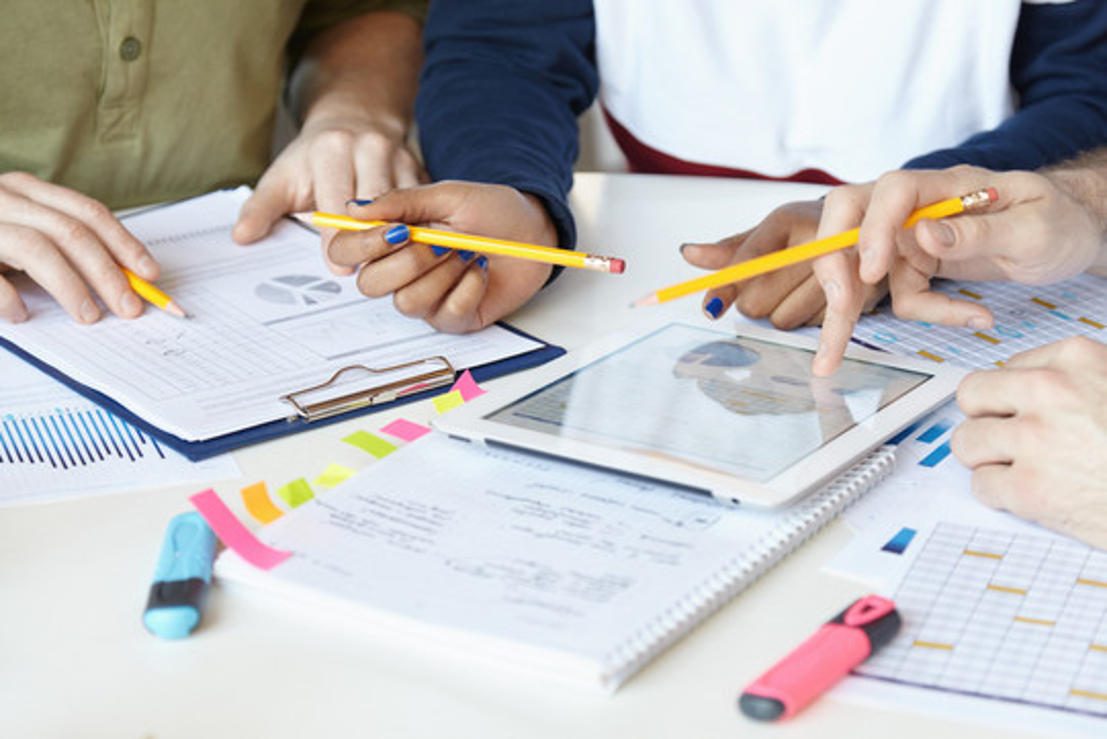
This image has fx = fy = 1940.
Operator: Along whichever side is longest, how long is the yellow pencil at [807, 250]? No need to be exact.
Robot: About 18 cm.
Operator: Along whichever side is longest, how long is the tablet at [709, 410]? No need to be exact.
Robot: About 24 cm.
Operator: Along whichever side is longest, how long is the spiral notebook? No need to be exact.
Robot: About 28 cm.
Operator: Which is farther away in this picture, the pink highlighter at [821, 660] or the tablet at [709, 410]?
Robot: The tablet.
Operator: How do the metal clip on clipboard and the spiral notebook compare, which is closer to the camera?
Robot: The spiral notebook.
